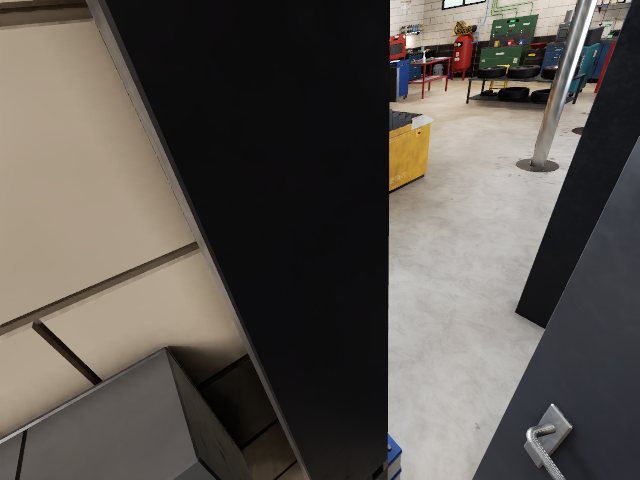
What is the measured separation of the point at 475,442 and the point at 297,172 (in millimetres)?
1852

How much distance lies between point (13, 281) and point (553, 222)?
2060 millimetres

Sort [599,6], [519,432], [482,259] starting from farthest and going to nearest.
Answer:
[599,6]
[482,259]
[519,432]

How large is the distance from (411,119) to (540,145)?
68.75 inches

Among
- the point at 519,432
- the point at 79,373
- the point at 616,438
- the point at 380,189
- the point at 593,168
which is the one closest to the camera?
the point at 380,189

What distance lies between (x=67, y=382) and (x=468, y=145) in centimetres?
548.0

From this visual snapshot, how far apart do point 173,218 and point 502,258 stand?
2.822 meters

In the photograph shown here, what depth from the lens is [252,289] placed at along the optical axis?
0.189 metres

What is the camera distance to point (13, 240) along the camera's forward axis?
0.726 feet

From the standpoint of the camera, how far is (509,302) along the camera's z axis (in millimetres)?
2128

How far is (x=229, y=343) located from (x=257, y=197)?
0.961ft

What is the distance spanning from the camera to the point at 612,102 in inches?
48.11

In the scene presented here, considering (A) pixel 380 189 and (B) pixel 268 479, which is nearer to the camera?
(A) pixel 380 189

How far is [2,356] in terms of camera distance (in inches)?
9.75

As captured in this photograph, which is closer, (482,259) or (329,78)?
(329,78)

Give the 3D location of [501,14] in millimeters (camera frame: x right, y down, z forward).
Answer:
(5182, -6439, 8283)

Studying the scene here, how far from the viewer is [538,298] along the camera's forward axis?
6.104ft

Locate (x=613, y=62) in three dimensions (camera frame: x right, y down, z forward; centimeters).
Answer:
(118.6, -71.7, 117.2)

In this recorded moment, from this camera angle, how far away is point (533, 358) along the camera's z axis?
58.1cm

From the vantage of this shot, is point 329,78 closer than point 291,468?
Yes

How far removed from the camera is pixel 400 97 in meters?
8.568

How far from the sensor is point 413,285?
7.842 ft

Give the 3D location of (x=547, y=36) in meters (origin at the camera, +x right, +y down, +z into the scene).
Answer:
(6.048, -5.410, 7.711)
